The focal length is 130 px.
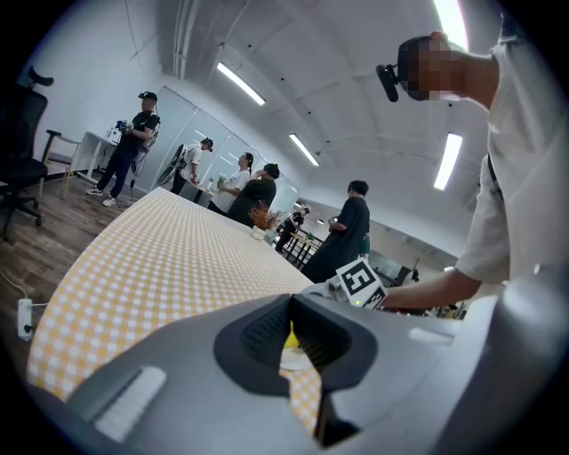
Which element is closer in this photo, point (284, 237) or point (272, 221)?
point (272, 221)

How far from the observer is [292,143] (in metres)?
4.214

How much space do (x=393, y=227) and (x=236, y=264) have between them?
12.488ft

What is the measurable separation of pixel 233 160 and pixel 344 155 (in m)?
3.324

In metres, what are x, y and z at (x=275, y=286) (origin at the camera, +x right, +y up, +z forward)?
(-0.043, -0.213, 0.444)

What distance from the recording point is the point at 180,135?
7.513 ft

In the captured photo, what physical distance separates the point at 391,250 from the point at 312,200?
405.4 centimetres

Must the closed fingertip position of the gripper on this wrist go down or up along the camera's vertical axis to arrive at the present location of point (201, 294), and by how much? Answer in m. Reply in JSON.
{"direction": "down", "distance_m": 0.087}

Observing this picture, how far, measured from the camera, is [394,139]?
2.235m

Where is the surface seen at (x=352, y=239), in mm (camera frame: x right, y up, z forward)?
(581, -122, 1128)

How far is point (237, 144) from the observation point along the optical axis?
3210 mm

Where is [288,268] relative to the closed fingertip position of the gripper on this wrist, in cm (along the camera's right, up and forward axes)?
(-0.2, -18.0, 59.6)

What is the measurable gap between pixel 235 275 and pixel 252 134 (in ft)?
13.528

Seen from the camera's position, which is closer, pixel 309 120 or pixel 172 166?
pixel 172 166

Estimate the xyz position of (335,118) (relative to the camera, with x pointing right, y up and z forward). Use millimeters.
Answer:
(1176, 2631, 2665)

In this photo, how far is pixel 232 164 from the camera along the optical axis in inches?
131.73

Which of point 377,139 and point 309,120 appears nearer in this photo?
point 377,139

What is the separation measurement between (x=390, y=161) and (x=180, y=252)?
434.8 cm

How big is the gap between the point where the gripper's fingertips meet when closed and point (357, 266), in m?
0.180

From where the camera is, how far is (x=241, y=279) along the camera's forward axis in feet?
1.227

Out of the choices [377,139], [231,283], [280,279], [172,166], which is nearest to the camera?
[231,283]

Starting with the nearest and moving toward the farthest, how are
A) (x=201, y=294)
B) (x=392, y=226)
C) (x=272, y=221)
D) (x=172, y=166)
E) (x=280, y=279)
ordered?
(x=201, y=294)
(x=280, y=279)
(x=272, y=221)
(x=172, y=166)
(x=392, y=226)

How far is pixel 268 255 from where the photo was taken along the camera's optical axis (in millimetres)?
740

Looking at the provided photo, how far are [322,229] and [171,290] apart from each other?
19.399ft

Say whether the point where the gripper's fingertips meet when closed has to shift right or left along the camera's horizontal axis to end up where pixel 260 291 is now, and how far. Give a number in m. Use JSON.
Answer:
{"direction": "left", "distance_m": 0.086}

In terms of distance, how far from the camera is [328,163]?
175.11 inches

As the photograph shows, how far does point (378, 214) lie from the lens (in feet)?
10.684
